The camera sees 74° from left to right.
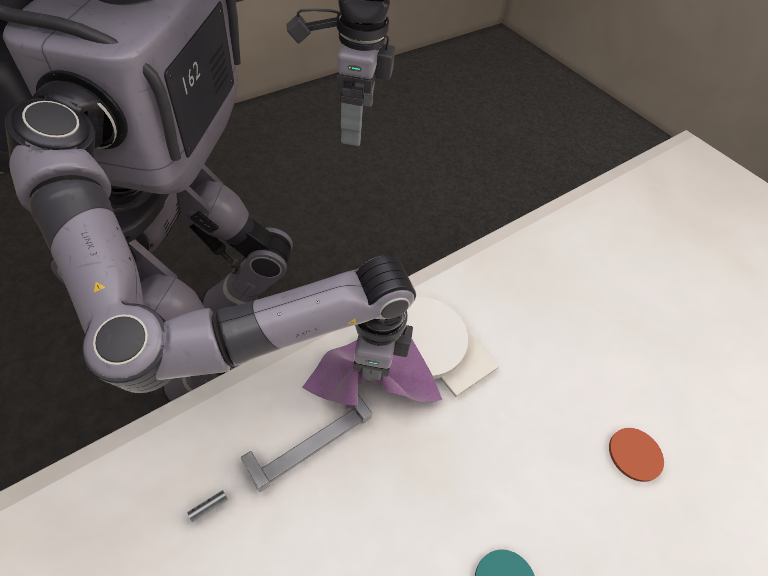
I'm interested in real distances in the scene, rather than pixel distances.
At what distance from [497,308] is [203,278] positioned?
1237 mm

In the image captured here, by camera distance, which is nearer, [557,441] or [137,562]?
[137,562]

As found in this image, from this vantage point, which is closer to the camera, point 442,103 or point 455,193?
point 455,193

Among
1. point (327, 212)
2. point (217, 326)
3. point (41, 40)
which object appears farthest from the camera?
point (327, 212)

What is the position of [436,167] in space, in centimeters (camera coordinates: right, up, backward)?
(23.8, 54.6, -232.8)

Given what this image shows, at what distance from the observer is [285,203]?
210.9 centimetres

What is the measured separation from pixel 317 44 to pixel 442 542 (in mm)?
2409

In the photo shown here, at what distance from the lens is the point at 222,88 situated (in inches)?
35.45

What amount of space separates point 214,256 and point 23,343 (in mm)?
656

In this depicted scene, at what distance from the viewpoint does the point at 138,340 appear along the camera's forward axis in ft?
1.737

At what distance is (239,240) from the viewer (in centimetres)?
133.2

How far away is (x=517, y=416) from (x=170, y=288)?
0.734 m

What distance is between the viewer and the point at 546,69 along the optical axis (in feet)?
9.578

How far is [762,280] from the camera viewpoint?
1.071m

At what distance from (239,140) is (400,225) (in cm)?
85.8

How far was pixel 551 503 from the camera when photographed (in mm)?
762

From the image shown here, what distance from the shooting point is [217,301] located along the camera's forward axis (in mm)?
1551

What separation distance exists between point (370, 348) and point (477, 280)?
404 millimetres

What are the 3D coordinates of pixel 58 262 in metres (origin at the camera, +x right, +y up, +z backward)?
(-0.364, 0.029, -0.574)

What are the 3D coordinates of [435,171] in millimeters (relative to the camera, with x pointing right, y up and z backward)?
(232, 524, -2311)

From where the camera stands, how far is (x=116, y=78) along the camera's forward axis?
2.141 feet

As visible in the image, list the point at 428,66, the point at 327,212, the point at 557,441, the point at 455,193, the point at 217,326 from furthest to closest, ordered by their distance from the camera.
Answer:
1. the point at 428,66
2. the point at 455,193
3. the point at 327,212
4. the point at 557,441
5. the point at 217,326

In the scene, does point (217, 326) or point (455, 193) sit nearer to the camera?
point (217, 326)
